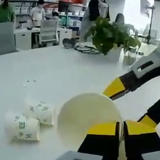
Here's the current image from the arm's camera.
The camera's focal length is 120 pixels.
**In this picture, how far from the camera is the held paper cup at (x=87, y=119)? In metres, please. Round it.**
Roughly 0.12 m from the viewpoint.

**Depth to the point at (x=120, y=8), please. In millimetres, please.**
I'd say 5250 mm.

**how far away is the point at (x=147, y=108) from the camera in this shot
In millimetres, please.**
Roughly 394 mm from the viewpoint.

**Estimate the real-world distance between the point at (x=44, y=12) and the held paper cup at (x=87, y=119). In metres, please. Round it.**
Looks like 4.44 m.

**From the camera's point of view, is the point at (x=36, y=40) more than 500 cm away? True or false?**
false

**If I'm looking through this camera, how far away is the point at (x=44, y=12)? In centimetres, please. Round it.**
That's 372 cm.

